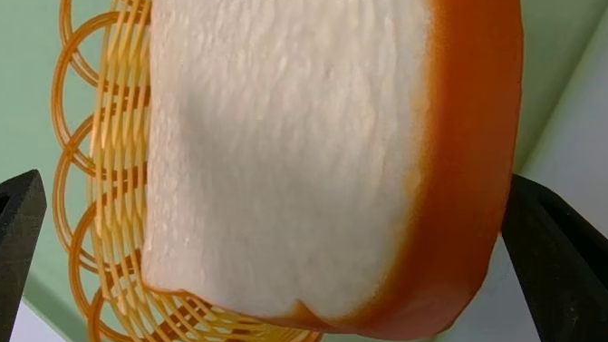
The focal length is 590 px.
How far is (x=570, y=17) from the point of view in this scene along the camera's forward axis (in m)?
0.183

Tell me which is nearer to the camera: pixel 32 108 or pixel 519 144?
pixel 519 144

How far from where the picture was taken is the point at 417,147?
0.100 meters

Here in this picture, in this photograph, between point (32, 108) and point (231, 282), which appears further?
point (32, 108)

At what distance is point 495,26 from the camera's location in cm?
10.3

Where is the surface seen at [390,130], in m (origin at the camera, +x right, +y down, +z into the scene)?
(0.014, -0.007, 0.104)

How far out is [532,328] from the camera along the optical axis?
0.600 feet

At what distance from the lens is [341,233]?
11.2cm

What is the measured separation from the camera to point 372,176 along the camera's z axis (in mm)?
106

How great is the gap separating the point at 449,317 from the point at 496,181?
0.027m

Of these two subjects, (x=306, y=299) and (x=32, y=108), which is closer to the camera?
(x=306, y=299)

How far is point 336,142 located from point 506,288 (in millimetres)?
99

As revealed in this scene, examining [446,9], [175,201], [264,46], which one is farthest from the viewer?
[175,201]

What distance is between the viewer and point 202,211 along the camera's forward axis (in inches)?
6.34

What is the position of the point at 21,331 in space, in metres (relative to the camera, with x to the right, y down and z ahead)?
(-0.151, 0.086, 0.291)

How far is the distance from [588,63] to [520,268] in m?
0.093

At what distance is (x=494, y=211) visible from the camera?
0.107 m

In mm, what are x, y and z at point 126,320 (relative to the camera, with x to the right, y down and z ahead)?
(-62, 52, 197)

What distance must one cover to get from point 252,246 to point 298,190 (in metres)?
0.022

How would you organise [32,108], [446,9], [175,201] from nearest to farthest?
[446,9] < [175,201] < [32,108]

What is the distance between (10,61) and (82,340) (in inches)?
6.12

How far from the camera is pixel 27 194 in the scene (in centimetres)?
10.3

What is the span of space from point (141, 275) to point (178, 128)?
2.23 inches
